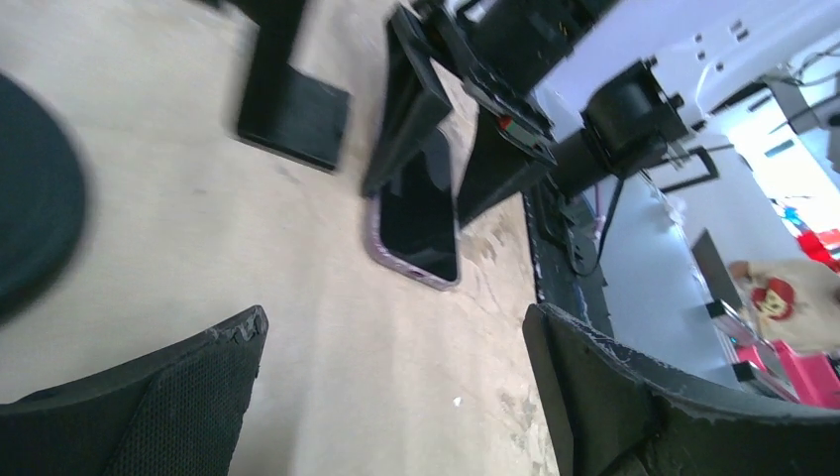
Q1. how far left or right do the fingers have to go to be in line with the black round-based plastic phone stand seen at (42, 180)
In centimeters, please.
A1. In the left-right direction, the black round-based plastic phone stand seen at (42, 180) is displaced from the claw by 12.3 centimeters left.

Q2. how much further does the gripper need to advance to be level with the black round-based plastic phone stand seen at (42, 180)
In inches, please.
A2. Looking down the gripper's axis, the fingertips are behind the black round-based plastic phone stand seen at (42, 180) by 1.2 inches.

